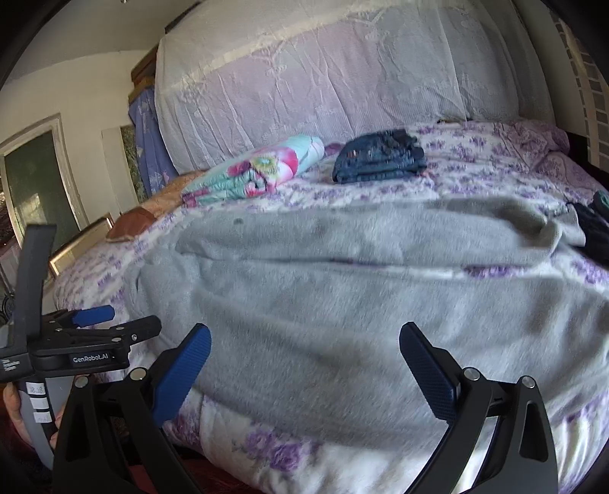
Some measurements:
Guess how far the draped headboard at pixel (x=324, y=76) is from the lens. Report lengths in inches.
About 28.1 in
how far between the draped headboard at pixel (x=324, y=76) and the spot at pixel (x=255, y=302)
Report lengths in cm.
About 90.8 cm
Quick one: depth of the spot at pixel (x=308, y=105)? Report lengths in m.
About 0.810 m
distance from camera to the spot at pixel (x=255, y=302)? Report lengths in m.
About 0.246 m
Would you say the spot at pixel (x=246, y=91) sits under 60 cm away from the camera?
No
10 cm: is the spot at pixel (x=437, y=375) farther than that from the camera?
No
